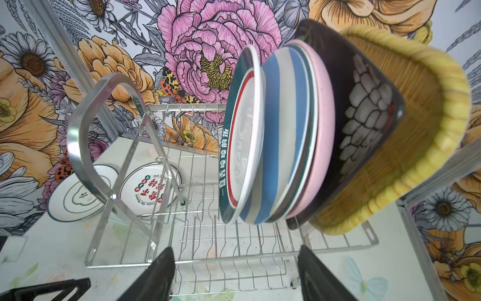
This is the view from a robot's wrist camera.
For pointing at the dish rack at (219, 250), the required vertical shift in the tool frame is down.
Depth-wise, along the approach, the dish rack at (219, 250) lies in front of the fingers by 25 cm.
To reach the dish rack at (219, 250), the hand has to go left.
